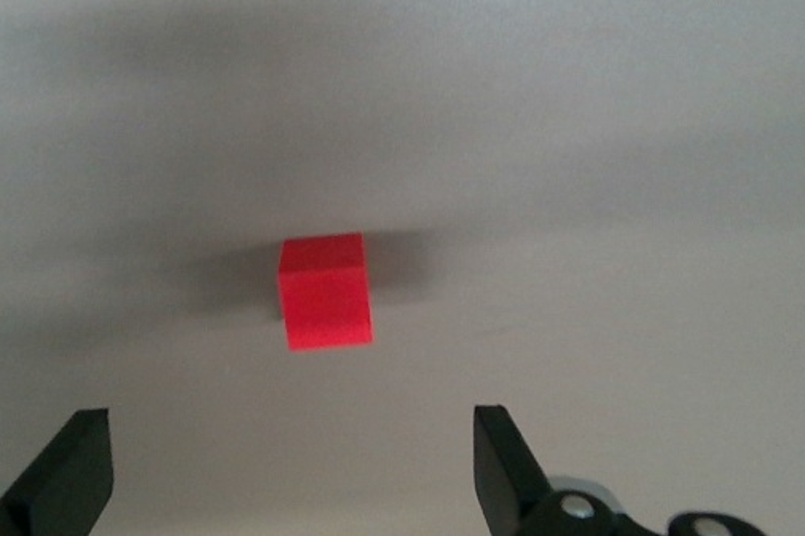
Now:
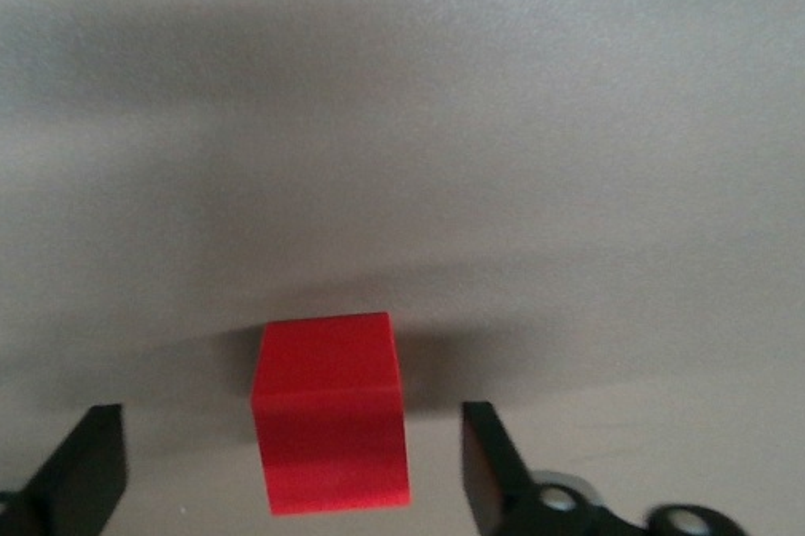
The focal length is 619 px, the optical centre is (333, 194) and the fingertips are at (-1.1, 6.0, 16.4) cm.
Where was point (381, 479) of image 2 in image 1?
[356, 327]
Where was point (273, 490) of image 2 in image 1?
[290, 335]
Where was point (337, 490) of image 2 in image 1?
[329, 335]
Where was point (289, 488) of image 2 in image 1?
[300, 334]
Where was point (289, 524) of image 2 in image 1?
[301, 356]
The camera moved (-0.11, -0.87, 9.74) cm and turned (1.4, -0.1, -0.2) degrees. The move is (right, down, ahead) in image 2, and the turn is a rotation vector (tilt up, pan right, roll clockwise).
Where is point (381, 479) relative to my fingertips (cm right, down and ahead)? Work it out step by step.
In image 1: (356, 327)
Lens distortion: small
Without the rotation = (356, 327) rotated by (-1.4, 0.1, 0.2) degrees = (357, 343)
Disparity in y = 343 − 479 = -136 px
Pixels from centre = 343 − 194 = 149 px
Depth = (focal length × move down − pixels from centre × move ahead) ÷ disparity = (619 × (-0.87) − 149 × 9.74) ÷ (-136) = (-538.53 − 1451.26) ÷ (-136) = -1989.79 ÷ (-136) = 14.6 cm
Right of the camera = (x − centre x) × depth ÷ focal length = (381 − 333) × 14.6 ÷ 619 = 1.1 cm
Down from the camera = (y − centre y) × depth ÷ focal length = (479 − 194) × 14.6 ÷ 619 = 6.7 cm
From the fingertips = (right, down, depth) − fingertips = (1.1, 6.7, 14.6) − (-1.1, 6.0, 16.4) = (2.2, 0.7, -1.8) cm
Between the fingers? maybe
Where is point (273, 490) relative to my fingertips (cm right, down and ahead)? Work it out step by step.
In image 1: (290, 335)
Lens distortion: small
Without the rotation = (290, 335) rotated by (-1.4, 0.1, 0.2) degrees = (290, 351)
Disparity in y = 351 − 490 = -139 px
Pixels from centre = 351 − 194 = 157 px
Depth = (focal length × move down − pixels from centre × move ahead) ÷ disparity = (619 × (-0.87) − 157 × 9.74) ÷ (-139) = (-538.53 − 1529.18) ÷ (-139) = -2067.71 ÷ (-139) = 14.9 cm
Right of the camera = (x − centre x) × depth ÷ focal length = (273 − 333) × 14.9 ÷ 619 = -1.4 cm
Down from the camera = (y − centre y) × depth ÷ focal length = (490 − 194) × 14.9 ÷ 619 = 7.1 cm
From the fingertips = (right, down, depth) − fingertips = (-1.4, 7.1, 14.9) − (-1.1, 6.0, 16.4) = (-0.3, 1.1, -1.5) cm
Between the fingers? maybe
